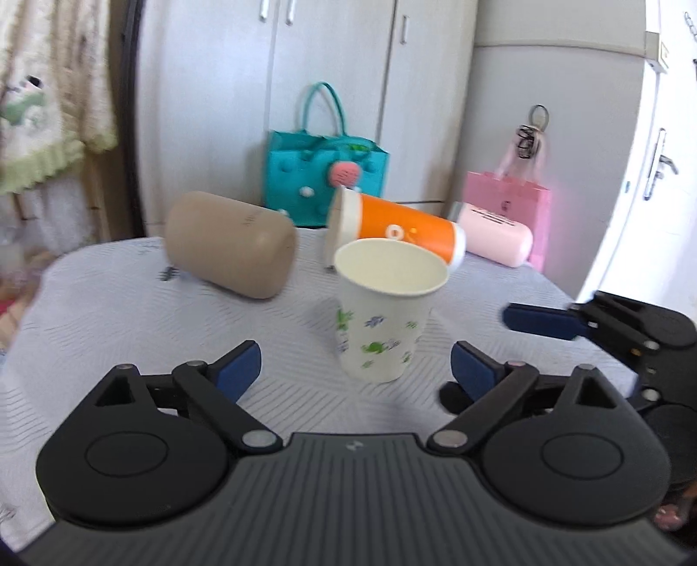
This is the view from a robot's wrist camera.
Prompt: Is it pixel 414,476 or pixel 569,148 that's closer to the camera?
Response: pixel 414,476

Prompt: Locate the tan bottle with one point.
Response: 230,250

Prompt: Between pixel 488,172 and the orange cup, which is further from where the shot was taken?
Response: pixel 488,172

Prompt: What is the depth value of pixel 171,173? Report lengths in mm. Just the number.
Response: 729

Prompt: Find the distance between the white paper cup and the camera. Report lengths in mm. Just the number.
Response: 175

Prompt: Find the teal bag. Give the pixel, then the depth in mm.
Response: 324,178, 721 mm

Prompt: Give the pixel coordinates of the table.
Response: 130,314

